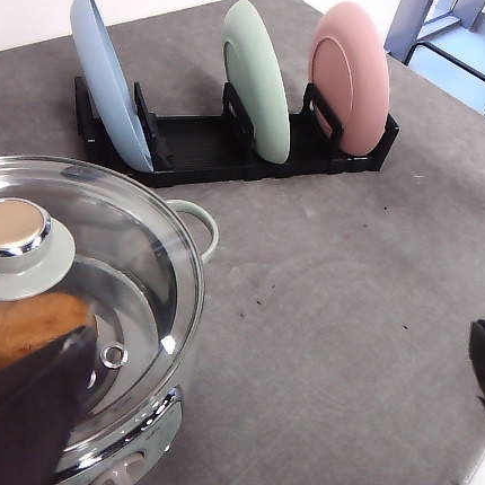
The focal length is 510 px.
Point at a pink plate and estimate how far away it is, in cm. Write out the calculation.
Position in the image: (349, 68)
Endpoints: (349, 2), (349, 152)
Size in pixels = 152 - 2 = 150 px
Physical size ≈ 19.1 cm
Distance = focal length * physical size / size in pixels = 510 * 19.1 / 150 = 64.9 cm
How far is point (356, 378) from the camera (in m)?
0.510
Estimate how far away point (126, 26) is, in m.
0.882
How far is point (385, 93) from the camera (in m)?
0.624
